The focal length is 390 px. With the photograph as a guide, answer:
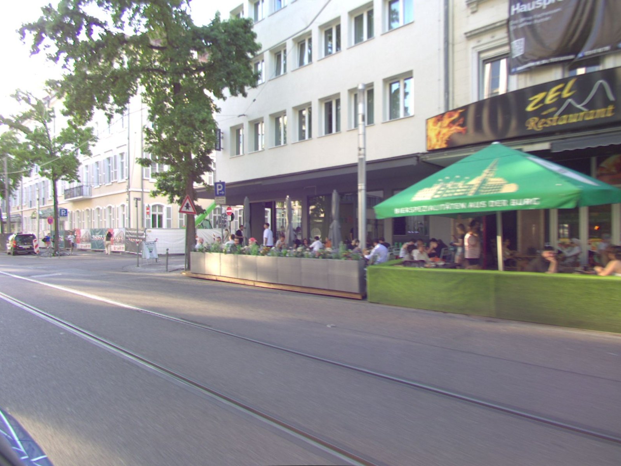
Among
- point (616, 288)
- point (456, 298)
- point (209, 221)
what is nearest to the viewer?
point (616, 288)

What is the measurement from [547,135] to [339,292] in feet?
20.5

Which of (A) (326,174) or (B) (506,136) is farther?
(A) (326,174)

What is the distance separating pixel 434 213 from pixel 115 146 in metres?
31.3

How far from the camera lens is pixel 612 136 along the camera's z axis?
8.18 metres

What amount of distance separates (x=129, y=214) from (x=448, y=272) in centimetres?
2834

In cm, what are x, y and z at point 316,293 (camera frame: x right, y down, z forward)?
(17, 152, 1006)

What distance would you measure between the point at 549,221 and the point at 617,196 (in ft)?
11.8

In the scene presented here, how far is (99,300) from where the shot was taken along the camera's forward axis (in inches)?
371

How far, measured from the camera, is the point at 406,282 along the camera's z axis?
8.27 m

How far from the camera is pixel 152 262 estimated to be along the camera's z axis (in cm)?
2035

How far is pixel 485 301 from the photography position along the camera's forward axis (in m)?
7.12

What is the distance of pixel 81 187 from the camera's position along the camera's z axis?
37.5m

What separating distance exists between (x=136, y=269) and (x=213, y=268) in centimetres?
711

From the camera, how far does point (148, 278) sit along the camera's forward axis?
1474 cm

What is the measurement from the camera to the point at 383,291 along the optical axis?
8585mm

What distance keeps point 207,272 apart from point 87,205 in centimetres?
2906

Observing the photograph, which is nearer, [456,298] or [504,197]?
[504,197]

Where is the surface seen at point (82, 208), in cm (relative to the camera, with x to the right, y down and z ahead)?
(-2191, -227, 3743)

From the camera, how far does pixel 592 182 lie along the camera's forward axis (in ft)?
23.6

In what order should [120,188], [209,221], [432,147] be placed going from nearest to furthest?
[432,147] → [120,188] → [209,221]

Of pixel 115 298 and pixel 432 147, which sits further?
pixel 432 147

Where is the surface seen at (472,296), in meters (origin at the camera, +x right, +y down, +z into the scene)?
(3.08, 1.17, 7.34)
